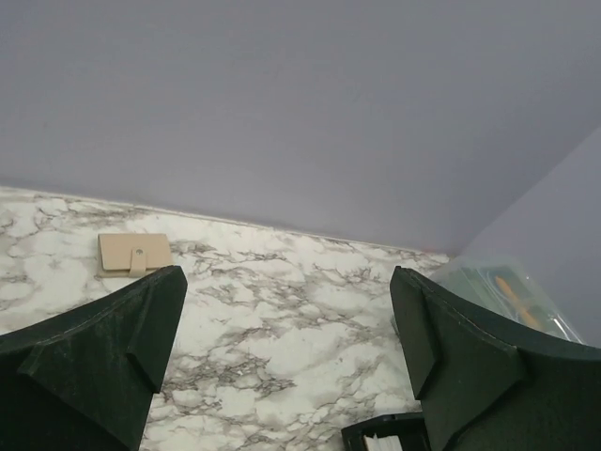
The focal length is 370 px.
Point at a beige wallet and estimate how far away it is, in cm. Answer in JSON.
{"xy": [126, 254], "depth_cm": 57.5}
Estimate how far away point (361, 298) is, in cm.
76.5
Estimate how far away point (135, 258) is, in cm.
57.6
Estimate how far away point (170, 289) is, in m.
0.14
